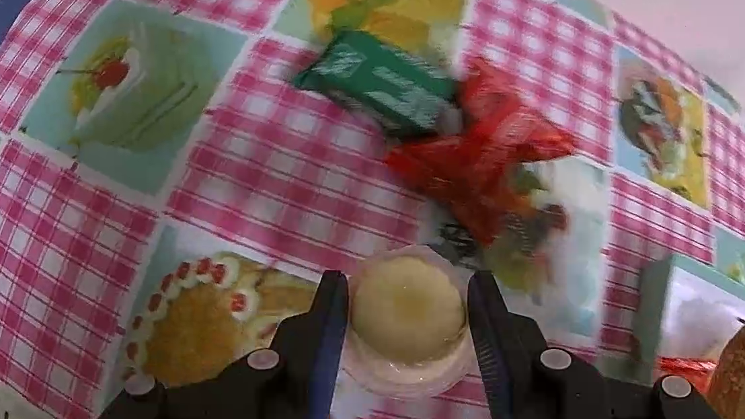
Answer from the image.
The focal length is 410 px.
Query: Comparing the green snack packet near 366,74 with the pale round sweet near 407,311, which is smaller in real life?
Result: the pale round sweet
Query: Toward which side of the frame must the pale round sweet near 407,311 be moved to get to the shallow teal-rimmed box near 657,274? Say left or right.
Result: right
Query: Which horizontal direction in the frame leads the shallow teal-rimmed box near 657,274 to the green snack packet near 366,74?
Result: left
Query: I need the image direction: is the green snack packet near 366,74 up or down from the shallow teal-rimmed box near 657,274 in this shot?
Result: up
